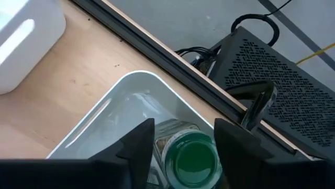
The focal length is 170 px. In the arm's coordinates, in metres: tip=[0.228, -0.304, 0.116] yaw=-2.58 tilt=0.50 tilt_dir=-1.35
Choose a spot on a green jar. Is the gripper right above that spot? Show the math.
Green jar: at (194, 160)
Where the gripper would land: (160, 119)
Gap right in the image ≈ 0.011 m
Gap up in the image ≈ -0.026 m
Image right, in the arm's axes = (cos(yaw), sin(yaw)) = (cos(-2.58), sin(-2.58)) = (-0.846, -0.533)
Image up, in the arm's axes = (-sin(yaw), cos(yaw)) = (0.533, -0.846)
Move = gap right × image right + gap up × image up = 0.011 × (-0.846, -0.533) + (-0.026) × (0.533, -0.846) = (-0.023, 0.016) m
New position = tip + move = (0.228, -0.304) + (-0.023, 0.016) = (0.205, -0.288) m
Distance to move = √((-0.023)² + 0.016²) = 0.028 m
Lined up (within 0.02 m)? 0.028 ≥ 0.02, so no
